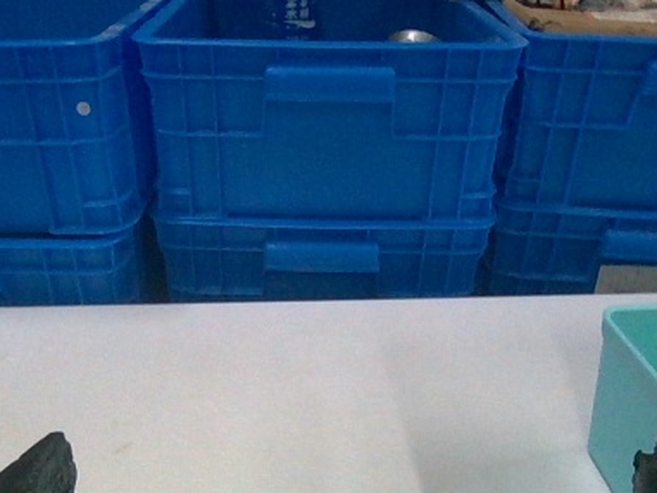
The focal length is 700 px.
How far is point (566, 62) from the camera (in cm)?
59.4
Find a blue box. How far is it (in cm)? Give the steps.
Position in the image: (237, 259)
Endpoints: (164, 258), (477, 263)
Size in the image = √((477 - 164)² + (263 - 258)²) = 313 px
True size ≈ 29.3 cm
Distance from the camera = focal length × true size / size in the image = 700 × 29.3 / 313 = 65.5 cm
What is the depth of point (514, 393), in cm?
50.0
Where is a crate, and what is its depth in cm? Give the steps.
Position in the image: (350, 124)
Endpoints: (152, 97), (506, 97)
Size in the image = 506 - 152 = 354 px
True size ≈ 29.2 cm
Distance from the camera = focal length × true size / size in the image = 700 × 29.2 / 354 = 57.7 cm
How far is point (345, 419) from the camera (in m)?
0.475
